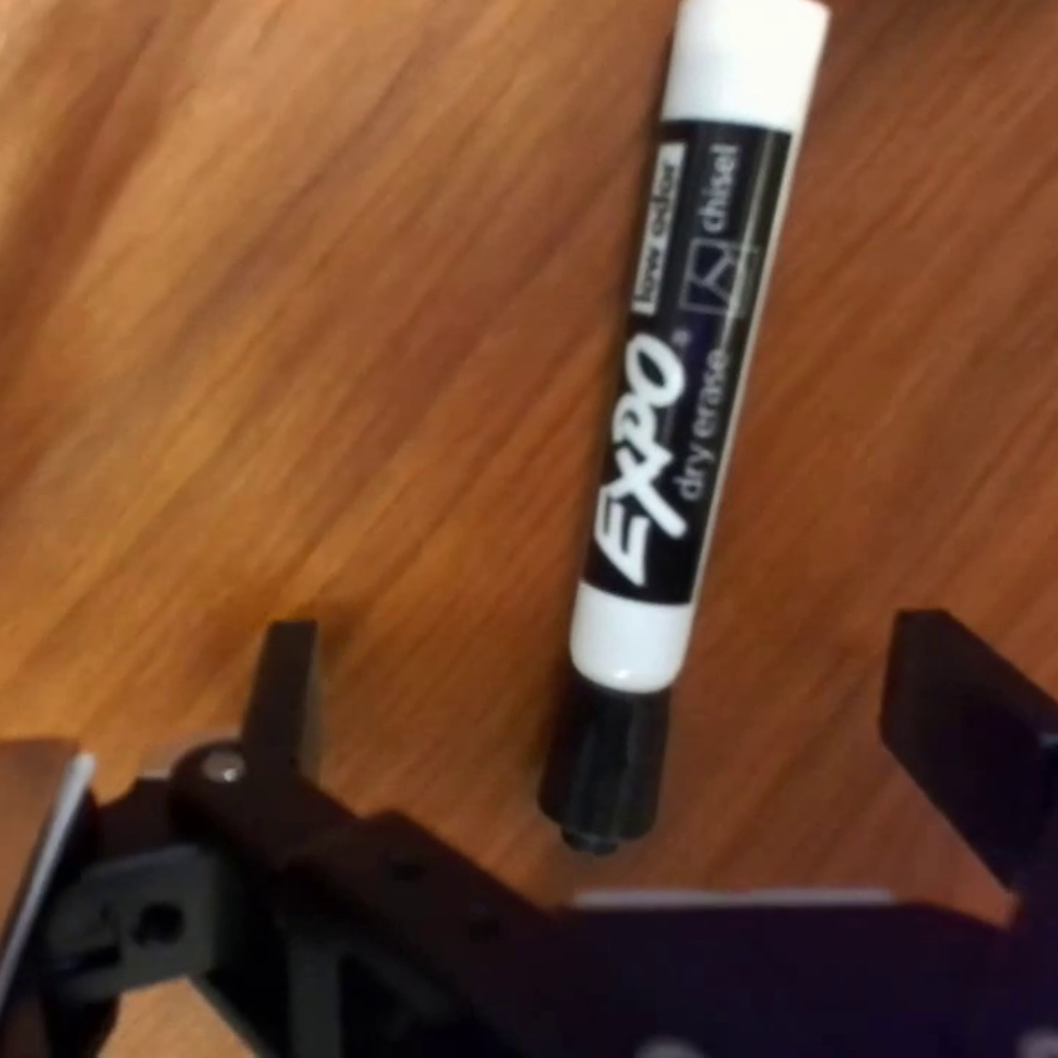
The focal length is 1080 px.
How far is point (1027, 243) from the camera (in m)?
0.151
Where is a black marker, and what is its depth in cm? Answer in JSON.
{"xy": [703, 337], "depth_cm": 13.9}
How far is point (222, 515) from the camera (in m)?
0.154
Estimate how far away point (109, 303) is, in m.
0.145
